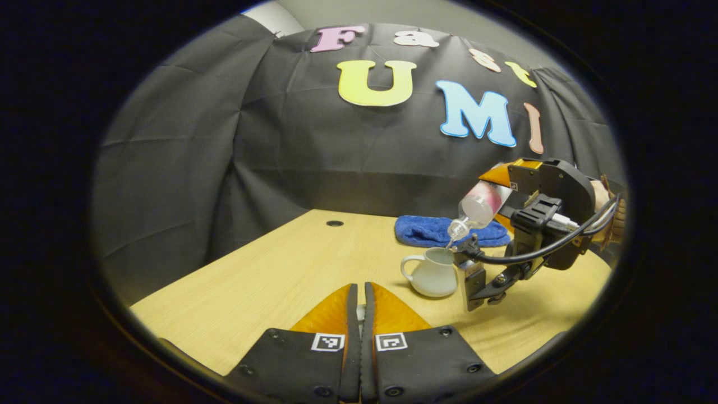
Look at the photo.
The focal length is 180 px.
Seen from the camera, of pixel (265, 272) and pixel (372, 178) the further one is pixel (372, 178).
Relative to the camera, pixel (459, 310) sits at a depth of 198 mm.
Pixel (461, 115) has a depth from the camera of 561 mm.
Pixel (262, 220) appears at a camera distance of 745 mm.
